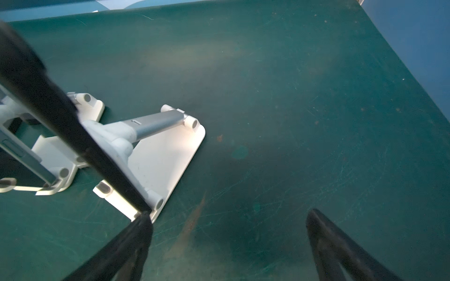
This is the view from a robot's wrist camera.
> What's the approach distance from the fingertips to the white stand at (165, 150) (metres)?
0.092 m
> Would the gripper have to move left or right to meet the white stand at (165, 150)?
Left
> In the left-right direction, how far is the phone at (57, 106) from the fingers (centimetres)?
Left 7.3 cm
